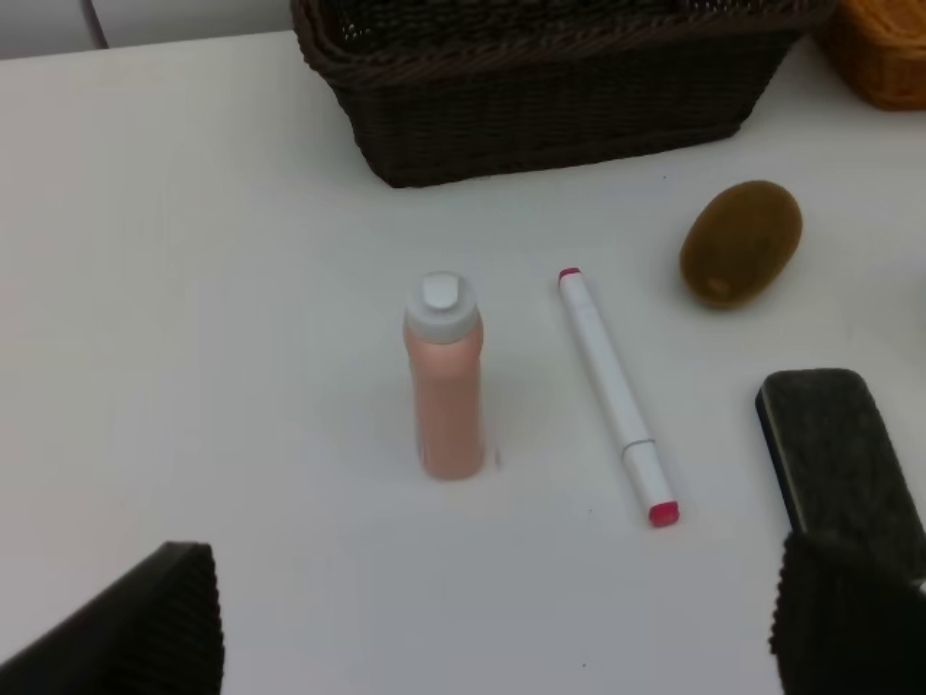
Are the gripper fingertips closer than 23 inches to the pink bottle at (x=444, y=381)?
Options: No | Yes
Yes
